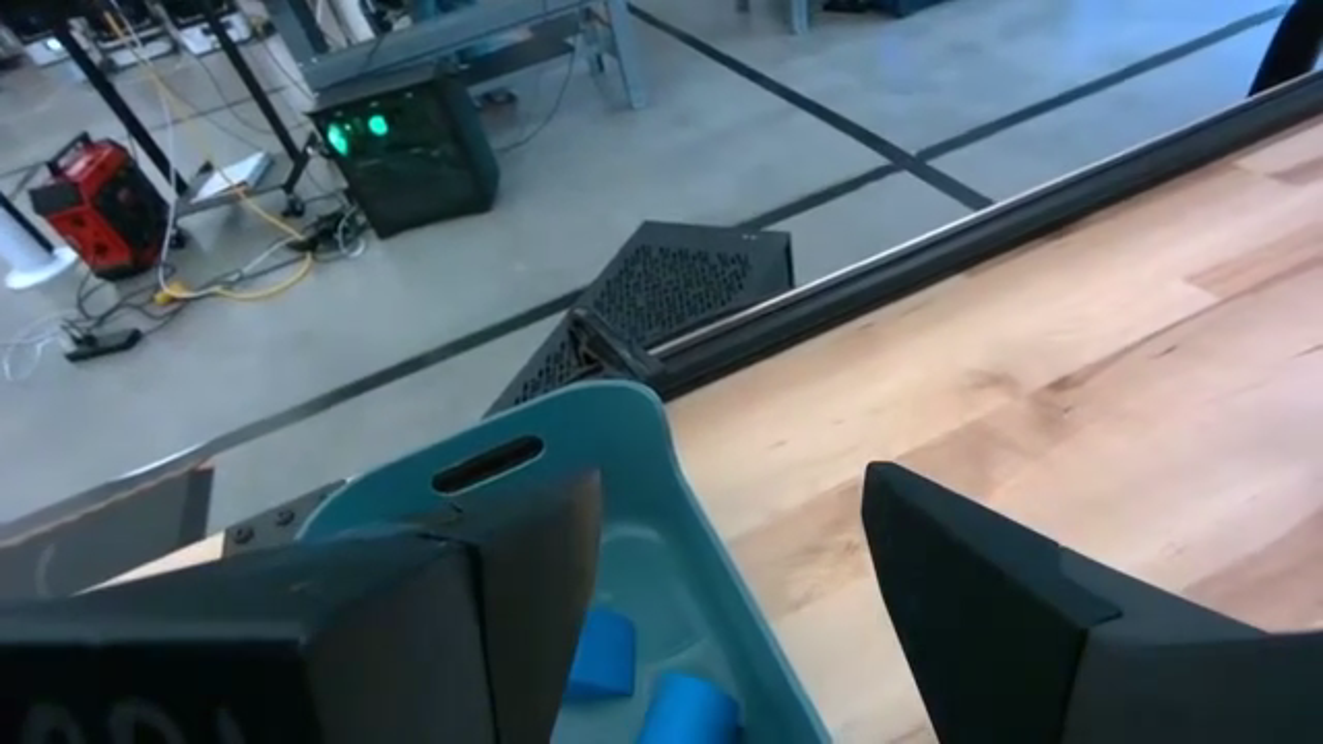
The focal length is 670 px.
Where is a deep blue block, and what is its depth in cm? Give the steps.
Pixel: (604, 654)
Edge pixels: (598, 698), (605, 611)
Apparent span = sqrt((605 - 598)**2 + (698 - 611)**2) = 87 px
True span ~ 3.1 cm
Distance from the camera = focal length * true span / apparent span = 670 * 3.1 / 87 = 23.9 cm
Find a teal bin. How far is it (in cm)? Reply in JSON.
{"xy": [668, 577], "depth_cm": 29.1}
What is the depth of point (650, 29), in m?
3.69
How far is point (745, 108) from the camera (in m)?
2.71
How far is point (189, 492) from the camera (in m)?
1.70
